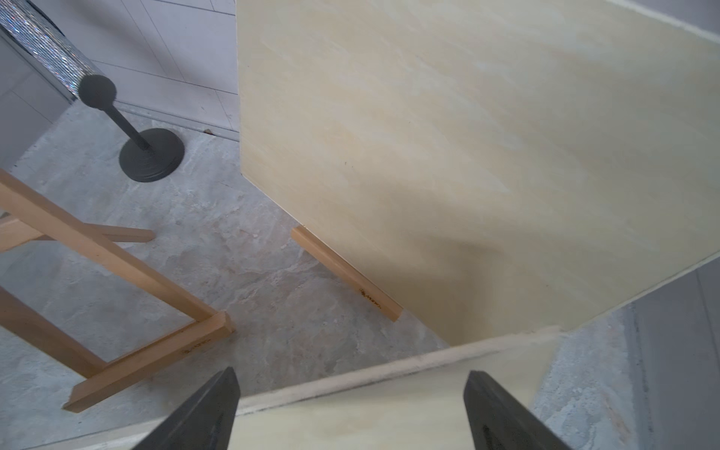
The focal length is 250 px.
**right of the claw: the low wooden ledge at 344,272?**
no

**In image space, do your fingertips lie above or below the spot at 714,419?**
above

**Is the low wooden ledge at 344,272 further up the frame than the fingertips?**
yes

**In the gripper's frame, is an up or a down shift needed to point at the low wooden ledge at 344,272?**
down

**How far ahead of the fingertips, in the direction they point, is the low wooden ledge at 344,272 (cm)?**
approx. 23 cm

